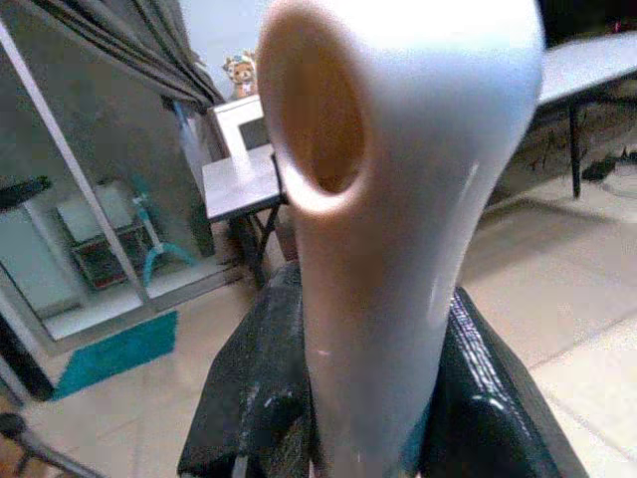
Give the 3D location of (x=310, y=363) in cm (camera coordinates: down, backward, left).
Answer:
(1.9, -6.1, 0.2)

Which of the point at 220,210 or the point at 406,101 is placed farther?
the point at 220,210

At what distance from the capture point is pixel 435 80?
1.84 inches

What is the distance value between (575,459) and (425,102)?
0.177 ft

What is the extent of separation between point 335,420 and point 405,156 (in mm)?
40

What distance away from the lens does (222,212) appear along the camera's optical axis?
0.849 m

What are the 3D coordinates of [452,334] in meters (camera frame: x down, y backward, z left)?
(0.015, -0.063, -0.020)

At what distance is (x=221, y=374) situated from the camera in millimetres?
63

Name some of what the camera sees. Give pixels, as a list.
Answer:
- white-capped broom handle (398, 228)

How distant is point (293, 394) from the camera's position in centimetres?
5.7

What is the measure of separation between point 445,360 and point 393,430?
1.3 cm

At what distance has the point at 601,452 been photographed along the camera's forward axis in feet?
2.798

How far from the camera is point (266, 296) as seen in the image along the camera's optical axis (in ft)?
0.236

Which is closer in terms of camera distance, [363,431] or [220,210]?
[363,431]

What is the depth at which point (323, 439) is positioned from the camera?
6.5 cm

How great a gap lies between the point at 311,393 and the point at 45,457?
1.246 meters

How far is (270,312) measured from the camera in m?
0.067
